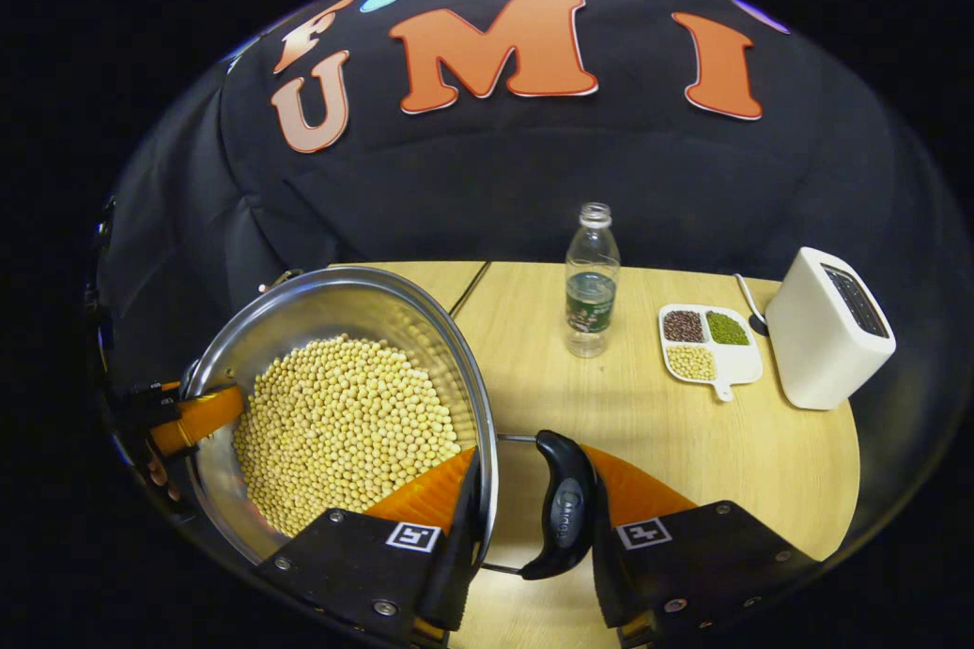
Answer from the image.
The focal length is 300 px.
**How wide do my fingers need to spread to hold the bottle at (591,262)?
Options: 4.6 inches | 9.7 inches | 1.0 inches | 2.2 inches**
2.2 inches

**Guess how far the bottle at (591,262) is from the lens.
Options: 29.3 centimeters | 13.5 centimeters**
29.3 centimeters

